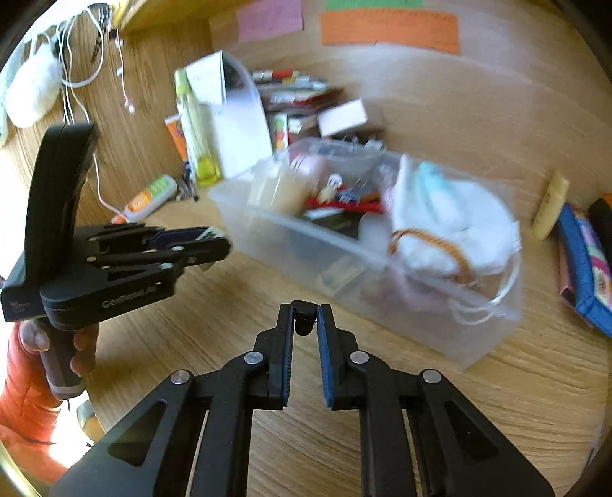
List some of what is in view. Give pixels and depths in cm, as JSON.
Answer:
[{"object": "small black clip", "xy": [304, 324], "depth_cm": 12.5}]

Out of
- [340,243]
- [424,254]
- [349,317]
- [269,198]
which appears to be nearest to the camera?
[424,254]

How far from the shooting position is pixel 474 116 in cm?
21.5

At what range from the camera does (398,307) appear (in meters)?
0.14

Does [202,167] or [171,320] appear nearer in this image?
[171,320]

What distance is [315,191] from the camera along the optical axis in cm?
22.1

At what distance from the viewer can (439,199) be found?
0.446ft

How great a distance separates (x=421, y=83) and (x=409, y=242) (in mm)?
278

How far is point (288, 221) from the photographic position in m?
0.16

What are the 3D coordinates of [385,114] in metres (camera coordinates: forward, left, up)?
(0.296, -0.126, 0.212)

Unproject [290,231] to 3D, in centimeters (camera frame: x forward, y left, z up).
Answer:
(16.4, 0.8, 1.6)

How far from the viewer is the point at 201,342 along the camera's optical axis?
0.585 feet

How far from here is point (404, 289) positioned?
0.424 ft

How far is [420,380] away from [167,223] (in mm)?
364

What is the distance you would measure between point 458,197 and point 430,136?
21.5 centimetres

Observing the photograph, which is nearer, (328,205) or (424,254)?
(424,254)

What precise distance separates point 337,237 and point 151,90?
17.67 inches

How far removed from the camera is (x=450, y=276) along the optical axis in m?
0.11
